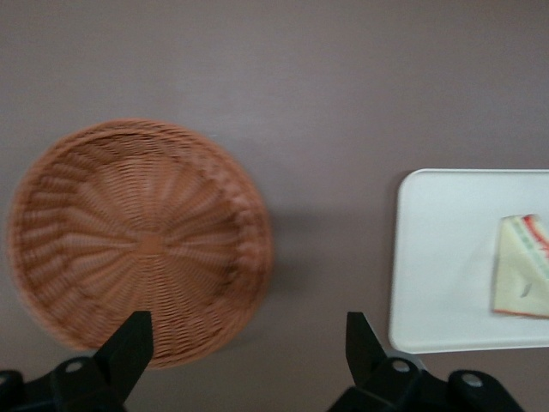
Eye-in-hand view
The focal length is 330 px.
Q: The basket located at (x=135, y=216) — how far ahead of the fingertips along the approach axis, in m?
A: 0.251 m
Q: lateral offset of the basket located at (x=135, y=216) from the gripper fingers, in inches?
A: left 6.3 in
